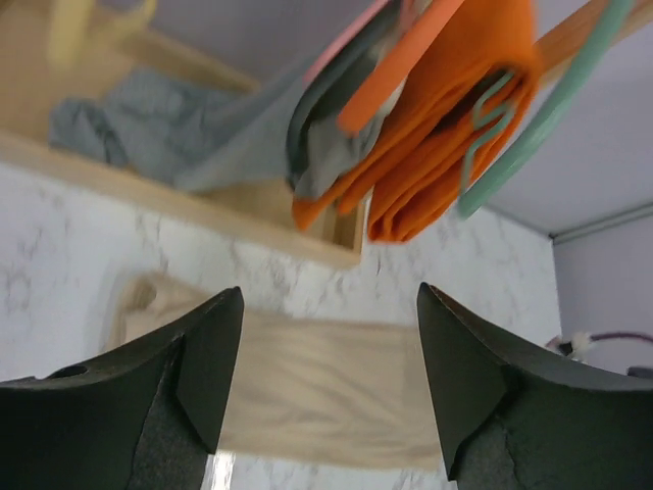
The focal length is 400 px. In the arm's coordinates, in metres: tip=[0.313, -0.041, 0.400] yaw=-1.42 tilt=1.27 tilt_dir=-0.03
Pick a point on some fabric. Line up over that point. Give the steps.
Fabric: pixel (411, 168)
Spot straight below the gripper: (167, 361)
Gap right in the picture: about 0.120 m
Gap up in the picture: about 0.130 m
Picture right, in the arm's axes = (cos(yaw), sin(yaw)) = (cos(-1.42), sin(-1.42)) = (0.150, -0.989)
Picture up, in the arm's axes = (-sin(yaw), cos(yaw)) = (0.989, 0.150)
Move = gap right * picture right + gap up * picture up = 0.120 * (0.150, -0.989) + 0.130 * (0.989, 0.150) = (0.147, -0.099) m
Target = tip + move = (0.313, -0.041) + (0.147, -0.099) = (0.460, -0.140) m
Distance to move = sqrt(0.147^2 + (-0.099)^2) = 0.177 m
Lined up before moving (within 0.02 m)? 0.177 >= 0.02, so no
